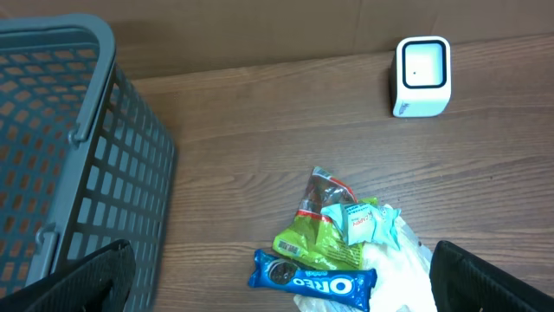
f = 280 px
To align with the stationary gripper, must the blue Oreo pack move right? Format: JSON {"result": false}
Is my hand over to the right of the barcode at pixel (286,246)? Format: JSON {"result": false}
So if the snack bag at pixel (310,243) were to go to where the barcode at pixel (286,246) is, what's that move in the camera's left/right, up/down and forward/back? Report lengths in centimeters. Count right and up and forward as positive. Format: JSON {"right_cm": -3.8, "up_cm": -1.0, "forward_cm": 1.4}
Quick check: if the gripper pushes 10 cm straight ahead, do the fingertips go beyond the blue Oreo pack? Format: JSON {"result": false}
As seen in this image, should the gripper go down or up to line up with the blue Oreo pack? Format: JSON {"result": "down"}
